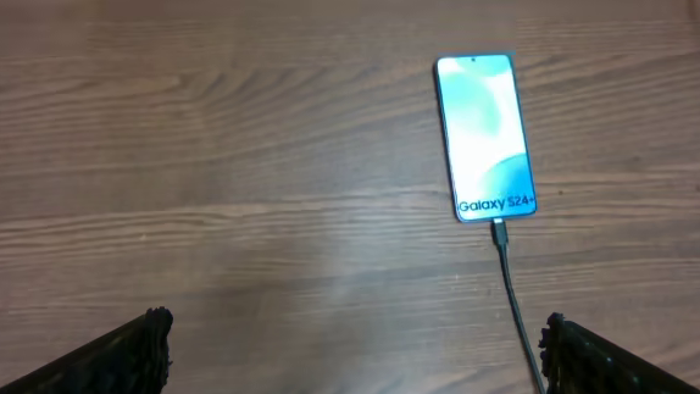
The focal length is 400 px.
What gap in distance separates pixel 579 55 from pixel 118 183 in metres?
0.45

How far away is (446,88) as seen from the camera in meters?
0.36

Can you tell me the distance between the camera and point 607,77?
1.267 ft

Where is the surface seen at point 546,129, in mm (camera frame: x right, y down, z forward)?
(189, -64, 374)

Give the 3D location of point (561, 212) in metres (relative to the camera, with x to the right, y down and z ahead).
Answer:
(0.196, 0.015, 0.361)

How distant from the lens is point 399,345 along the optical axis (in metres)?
0.34

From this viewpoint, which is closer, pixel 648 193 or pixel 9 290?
pixel 9 290

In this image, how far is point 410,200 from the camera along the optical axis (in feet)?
1.17

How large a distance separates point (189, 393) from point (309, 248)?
0.495 feet

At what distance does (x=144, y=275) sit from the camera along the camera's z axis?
336mm

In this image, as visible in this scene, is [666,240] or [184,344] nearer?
[184,344]

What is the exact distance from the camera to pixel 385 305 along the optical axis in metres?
0.34

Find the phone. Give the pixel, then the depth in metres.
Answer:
(488, 137), 0.360 metres

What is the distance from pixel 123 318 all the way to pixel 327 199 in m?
0.20

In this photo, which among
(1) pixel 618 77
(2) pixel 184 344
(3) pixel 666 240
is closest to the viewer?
(2) pixel 184 344

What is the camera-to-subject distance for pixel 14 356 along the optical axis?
32.2cm

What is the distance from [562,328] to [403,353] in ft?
0.87

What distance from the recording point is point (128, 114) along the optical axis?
1.171 ft
